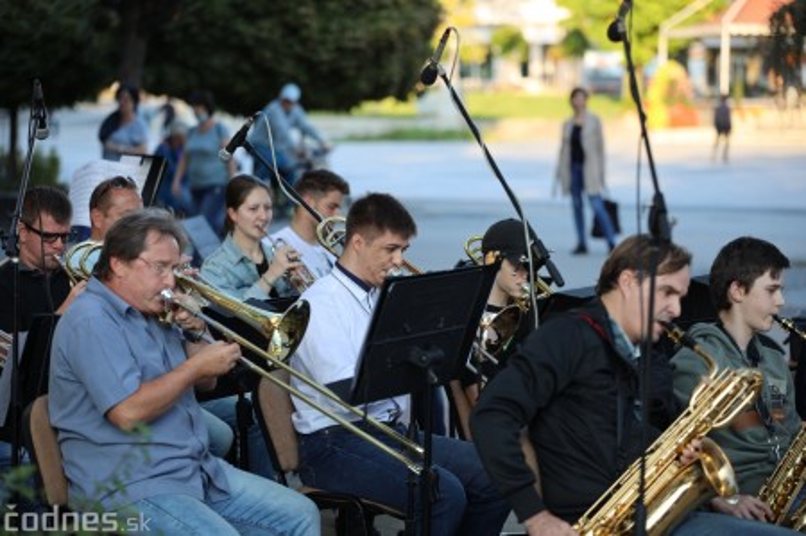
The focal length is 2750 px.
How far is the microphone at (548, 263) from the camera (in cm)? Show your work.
Edge pixels: (532, 239), (559, 287)
Actual span parallel to the image plane ≈ 21.9 cm
Span in the image = sqrt((559 - 532)^2 + (287 - 239)^2) = 55 px
Distance = focal length * actual span / span in the image = 2750 * 21.9 / 55 = 1095.0 cm
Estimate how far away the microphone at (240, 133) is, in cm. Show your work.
Edge pixels: (260, 112), (221, 156)
Actual span parallel to the image plane ≈ 27.1 cm
Span in the image = sqrt((260 - 221)^2 + (156 - 112)^2) = 59 px
Distance = focal length * actual span / span in the image = 2750 * 27.1 / 59 = 1263.1 cm
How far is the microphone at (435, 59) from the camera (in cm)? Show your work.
Edge pixels: (452, 28), (424, 84)
Actual span parallel to the image plane ≈ 24.7 cm
Span in the image = sqrt((452 - 424)^2 + (84 - 28)^2) = 63 px
Distance = focal length * actual span / span in the image = 2750 * 24.7 / 63 = 1078.2 cm
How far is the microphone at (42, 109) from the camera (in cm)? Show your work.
Edge pixels: (37, 79), (42, 140)
Actual span parallel to the image plane ≈ 23.6 cm
Span in the image = sqrt((42 - 37)^2 + (140 - 79)^2) = 61 px
Distance = focal length * actual span / span in the image = 2750 * 23.6 / 61 = 1063.9 cm
